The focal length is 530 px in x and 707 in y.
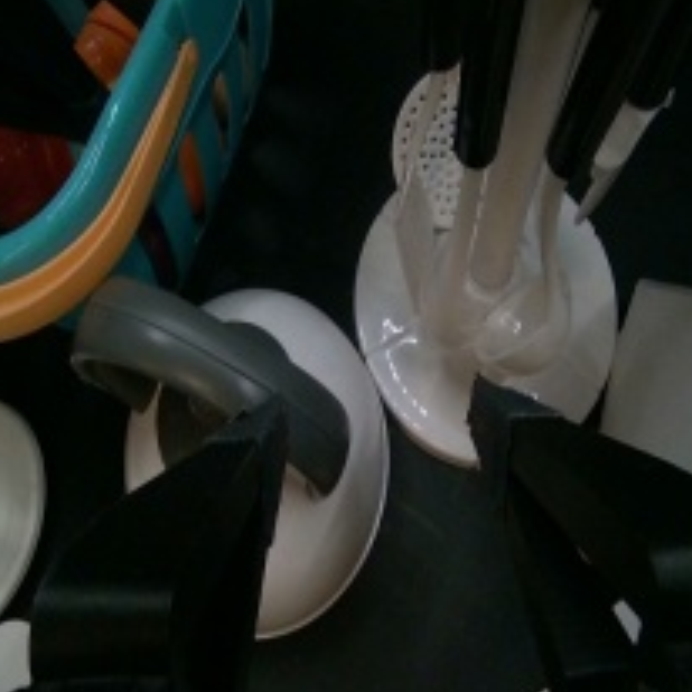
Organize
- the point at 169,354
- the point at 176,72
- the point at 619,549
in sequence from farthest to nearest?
the point at 176,72 → the point at 169,354 → the point at 619,549

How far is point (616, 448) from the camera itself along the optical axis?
0.327 feet

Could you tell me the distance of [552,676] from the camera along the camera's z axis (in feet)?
0.346

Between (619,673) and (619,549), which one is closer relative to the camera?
(619,549)

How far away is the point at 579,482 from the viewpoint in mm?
90

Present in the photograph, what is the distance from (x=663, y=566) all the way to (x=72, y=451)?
28.7 centimetres

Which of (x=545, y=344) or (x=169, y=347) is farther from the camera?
(x=545, y=344)

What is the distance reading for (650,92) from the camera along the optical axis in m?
0.155

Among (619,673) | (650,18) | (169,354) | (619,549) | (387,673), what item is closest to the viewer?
(619,549)

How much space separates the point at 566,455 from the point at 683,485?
0.020 meters

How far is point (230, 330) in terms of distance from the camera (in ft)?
0.545

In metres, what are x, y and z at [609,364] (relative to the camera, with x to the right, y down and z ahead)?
(0.132, 0.007, 0.262)

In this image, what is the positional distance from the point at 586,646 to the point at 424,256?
162mm

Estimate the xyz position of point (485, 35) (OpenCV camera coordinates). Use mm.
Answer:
(35, -58, 132)

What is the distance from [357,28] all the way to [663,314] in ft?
0.778

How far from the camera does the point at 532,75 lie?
15.7 cm

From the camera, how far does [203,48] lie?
0.215 metres

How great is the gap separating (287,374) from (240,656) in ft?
0.243

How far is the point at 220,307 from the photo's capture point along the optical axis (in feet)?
0.789

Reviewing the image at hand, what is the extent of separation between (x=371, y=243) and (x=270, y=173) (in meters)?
0.076

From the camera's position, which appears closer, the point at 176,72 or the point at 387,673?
the point at 176,72

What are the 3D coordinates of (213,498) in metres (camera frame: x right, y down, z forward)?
(-0.023, 0.020, 0.092)

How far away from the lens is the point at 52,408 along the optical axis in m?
0.293
